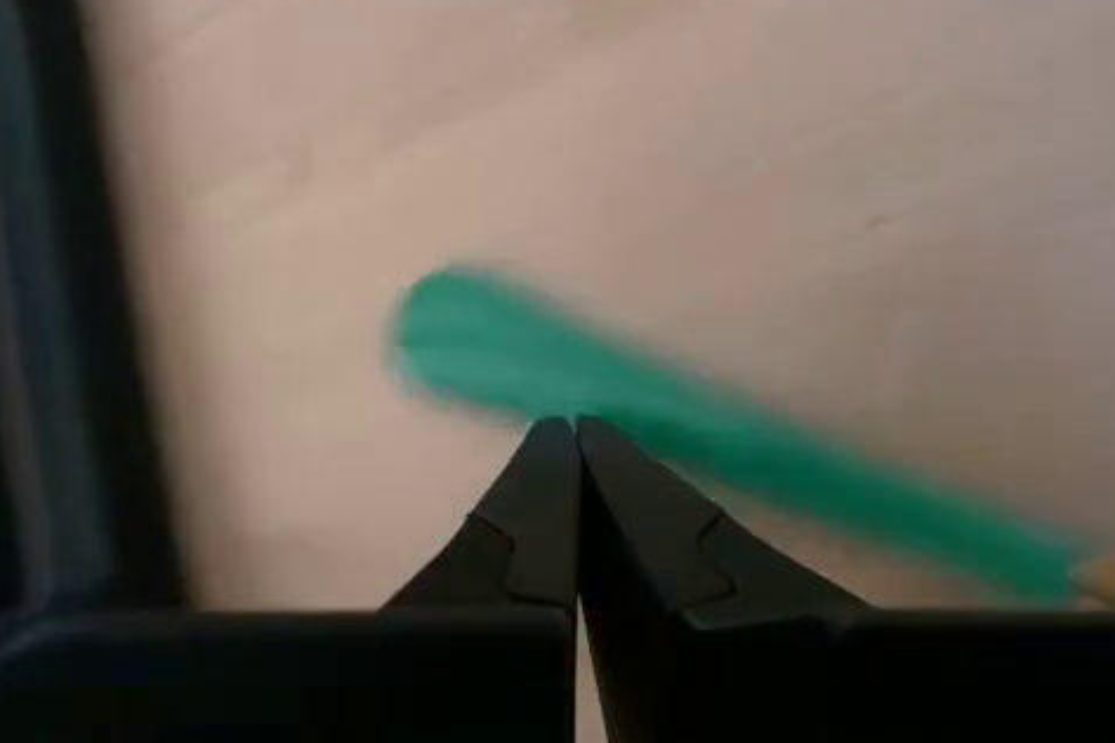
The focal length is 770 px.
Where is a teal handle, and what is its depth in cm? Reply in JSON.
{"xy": [491, 345], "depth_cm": 12.8}
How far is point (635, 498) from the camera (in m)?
0.078
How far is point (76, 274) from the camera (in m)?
0.161
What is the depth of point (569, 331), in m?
0.122
